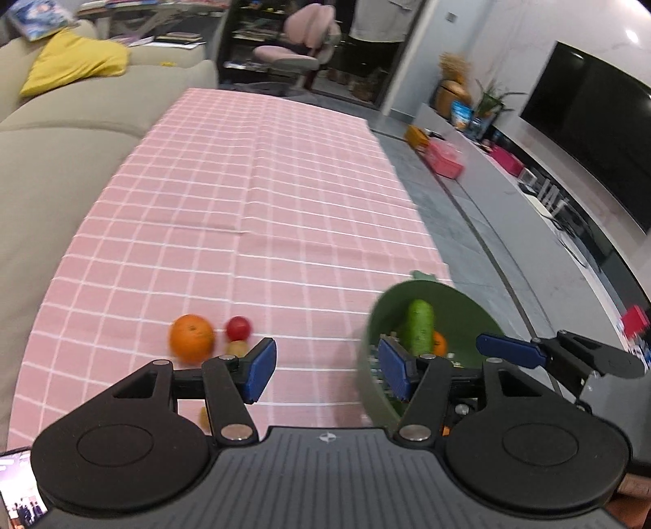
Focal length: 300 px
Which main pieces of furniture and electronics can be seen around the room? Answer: Sofa, table, desk chair, television, TV console, phone
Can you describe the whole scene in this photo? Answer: A living room is seen from a robot's or gripper's camera, with dark jaws with blue tips reaching over a cloth-covered table that holds produce and a container. A pale sofa runs along the left, and a large dark television hangs on the right wall above a long console. A desk chair stands in the background.
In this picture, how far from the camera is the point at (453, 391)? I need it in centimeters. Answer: about 8.9 cm
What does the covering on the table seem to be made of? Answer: It seems to be made of fabric.
